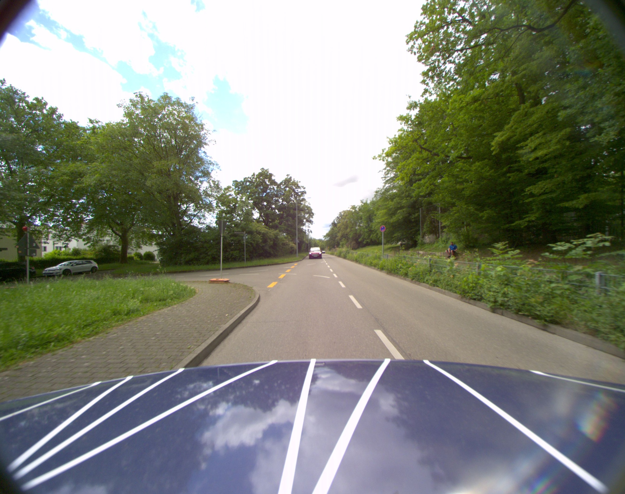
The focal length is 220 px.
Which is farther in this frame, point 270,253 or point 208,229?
point 270,253

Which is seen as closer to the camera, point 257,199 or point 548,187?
point 548,187

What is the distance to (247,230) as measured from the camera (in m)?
23.2

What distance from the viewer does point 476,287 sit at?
17.9ft

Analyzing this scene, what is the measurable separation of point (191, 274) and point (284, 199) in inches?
857

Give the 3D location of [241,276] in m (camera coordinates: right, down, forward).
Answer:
(-4.94, 1.82, 15.06)

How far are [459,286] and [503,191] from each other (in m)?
10.8

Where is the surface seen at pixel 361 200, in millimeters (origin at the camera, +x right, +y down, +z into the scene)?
(15242, -15712, 70308)

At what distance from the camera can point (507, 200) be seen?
13.5 m

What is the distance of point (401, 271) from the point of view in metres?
10.5

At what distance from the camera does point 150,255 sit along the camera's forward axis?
4612 centimetres

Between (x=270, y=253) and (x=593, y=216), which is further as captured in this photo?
(x=270, y=253)

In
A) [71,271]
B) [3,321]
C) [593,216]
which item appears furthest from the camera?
[71,271]

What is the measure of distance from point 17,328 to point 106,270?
32.5 meters

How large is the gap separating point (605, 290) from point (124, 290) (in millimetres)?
10896

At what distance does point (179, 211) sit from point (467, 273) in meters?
21.5

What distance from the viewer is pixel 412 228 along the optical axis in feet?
86.5

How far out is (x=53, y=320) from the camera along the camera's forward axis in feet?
13.2

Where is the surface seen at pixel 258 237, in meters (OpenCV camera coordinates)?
(-6.04, -1.25, 23.83)

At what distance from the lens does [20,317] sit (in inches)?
152

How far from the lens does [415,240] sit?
26719 mm

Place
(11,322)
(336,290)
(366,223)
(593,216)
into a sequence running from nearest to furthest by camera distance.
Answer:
(11,322) → (336,290) → (593,216) → (366,223)

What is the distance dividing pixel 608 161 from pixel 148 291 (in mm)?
14897
